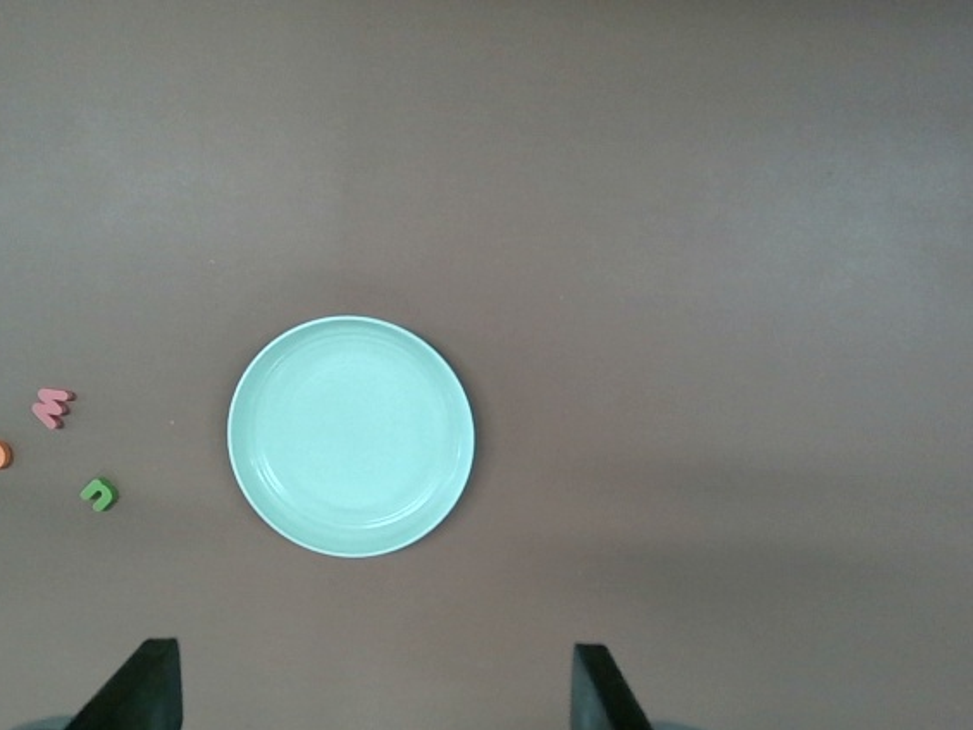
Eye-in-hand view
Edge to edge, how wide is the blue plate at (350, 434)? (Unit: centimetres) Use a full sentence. The real width of the blue plate at (350, 434) is roughly 19.7 centimeters.
